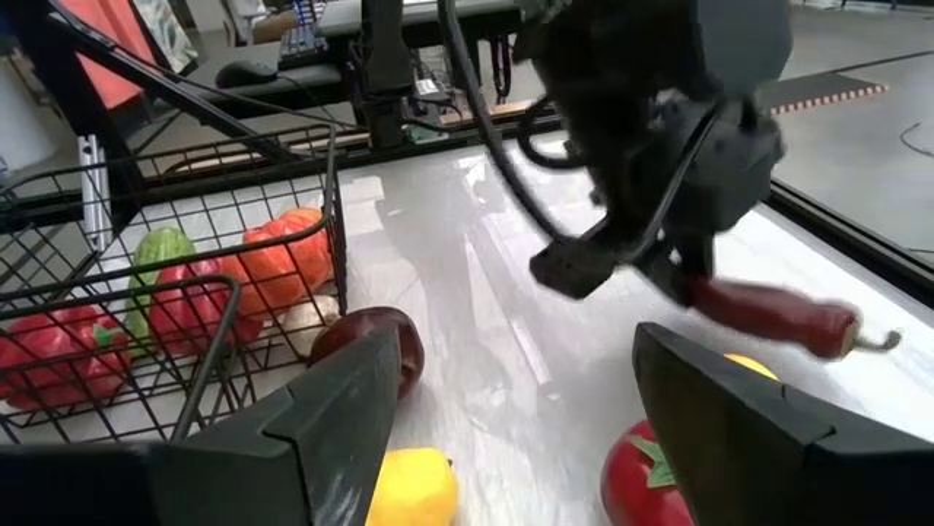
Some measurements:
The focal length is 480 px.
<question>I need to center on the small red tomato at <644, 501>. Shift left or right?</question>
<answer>Right</answer>
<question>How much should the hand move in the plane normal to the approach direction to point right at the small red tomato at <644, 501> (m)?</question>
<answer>0.062m to the right, then 0.108m down</answer>
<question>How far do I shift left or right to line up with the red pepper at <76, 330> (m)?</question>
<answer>0.292m to the left</answer>
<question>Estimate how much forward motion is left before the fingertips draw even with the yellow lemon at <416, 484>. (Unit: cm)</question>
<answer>Approximately 8.4cm</answer>
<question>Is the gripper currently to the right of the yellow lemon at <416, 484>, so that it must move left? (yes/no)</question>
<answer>Yes</answer>
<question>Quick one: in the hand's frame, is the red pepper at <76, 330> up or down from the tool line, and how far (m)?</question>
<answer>0.103m down</answer>
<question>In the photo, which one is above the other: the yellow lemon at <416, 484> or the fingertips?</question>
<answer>The fingertips</answer>
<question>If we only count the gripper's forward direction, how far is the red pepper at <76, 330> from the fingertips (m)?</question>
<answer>Approximately 0.199m</answer>
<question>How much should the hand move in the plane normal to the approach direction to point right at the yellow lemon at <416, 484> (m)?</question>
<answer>0.039m to the left, then 0.124m down</answer>
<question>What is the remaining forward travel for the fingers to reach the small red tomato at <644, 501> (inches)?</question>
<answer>Approximately 2.3in</answer>
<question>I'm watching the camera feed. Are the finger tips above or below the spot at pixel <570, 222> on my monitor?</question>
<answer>Below</answer>
